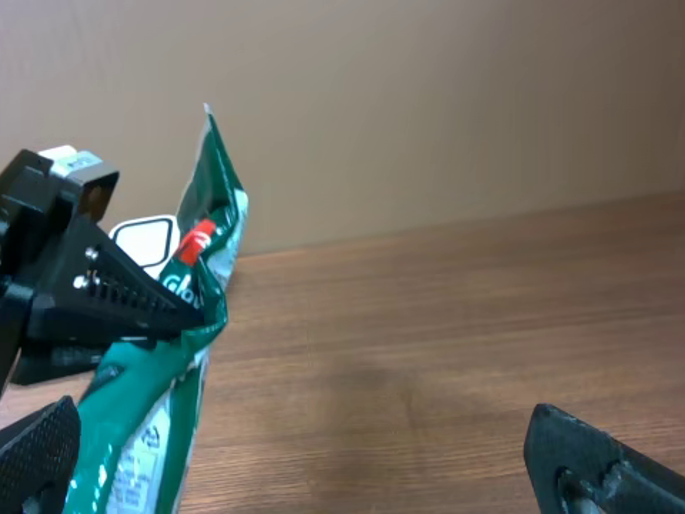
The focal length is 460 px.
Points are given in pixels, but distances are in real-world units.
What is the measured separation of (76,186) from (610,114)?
0.63 metres

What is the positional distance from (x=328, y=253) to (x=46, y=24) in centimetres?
42.3

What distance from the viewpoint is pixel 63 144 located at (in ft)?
1.79

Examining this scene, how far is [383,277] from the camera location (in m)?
0.54

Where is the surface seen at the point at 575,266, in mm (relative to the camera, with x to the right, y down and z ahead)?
(247, 10, 514)

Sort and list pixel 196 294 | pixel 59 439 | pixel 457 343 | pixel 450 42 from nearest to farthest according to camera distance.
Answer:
pixel 59 439 → pixel 196 294 → pixel 457 343 → pixel 450 42

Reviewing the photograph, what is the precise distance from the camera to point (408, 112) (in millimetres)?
575

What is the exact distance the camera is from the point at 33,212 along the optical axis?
0.16m

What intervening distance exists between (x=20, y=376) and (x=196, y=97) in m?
0.43

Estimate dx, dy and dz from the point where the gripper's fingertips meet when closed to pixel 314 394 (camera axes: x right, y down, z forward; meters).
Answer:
(-0.015, 0.076, 0.278)

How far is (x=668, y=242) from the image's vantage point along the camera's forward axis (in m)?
0.54

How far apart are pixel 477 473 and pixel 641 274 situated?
0.31 meters

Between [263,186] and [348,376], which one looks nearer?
[348,376]

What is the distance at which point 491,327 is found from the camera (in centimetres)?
43.2

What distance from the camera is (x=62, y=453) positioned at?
3.31 inches

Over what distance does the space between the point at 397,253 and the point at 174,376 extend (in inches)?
17.08

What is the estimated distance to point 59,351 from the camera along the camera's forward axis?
18.2 centimetres

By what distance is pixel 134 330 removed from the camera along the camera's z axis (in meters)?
0.19

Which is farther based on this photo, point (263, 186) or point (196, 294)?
point (263, 186)

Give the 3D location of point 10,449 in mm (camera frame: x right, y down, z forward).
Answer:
(-53, 31, 69)

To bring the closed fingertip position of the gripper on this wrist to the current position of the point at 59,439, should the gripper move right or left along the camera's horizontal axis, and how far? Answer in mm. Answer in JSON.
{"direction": "left", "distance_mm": 45}

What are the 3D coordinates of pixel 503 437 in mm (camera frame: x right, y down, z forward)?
(107, 121, 320)

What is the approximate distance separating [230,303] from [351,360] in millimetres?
181

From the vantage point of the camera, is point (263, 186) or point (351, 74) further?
point (263, 186)

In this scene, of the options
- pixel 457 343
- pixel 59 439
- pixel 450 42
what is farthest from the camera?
pixel 450 42

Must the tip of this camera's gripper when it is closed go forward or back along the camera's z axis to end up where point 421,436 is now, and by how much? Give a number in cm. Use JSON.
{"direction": "forward", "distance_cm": 23.2}

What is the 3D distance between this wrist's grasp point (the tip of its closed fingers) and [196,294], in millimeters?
130
